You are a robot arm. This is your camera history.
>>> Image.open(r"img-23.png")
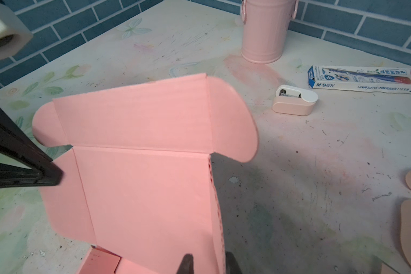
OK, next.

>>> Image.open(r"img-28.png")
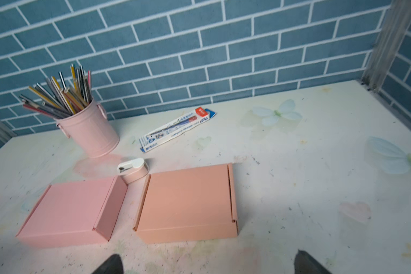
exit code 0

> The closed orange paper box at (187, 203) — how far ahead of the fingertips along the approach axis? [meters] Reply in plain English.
The along-axis distance from the fingertips to the closed orange paper box at (187, 203) works out to 0.164 meters.
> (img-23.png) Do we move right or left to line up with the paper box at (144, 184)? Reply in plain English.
Horizontally, the paper box at (144, 184) is offset from the gripper to the left.
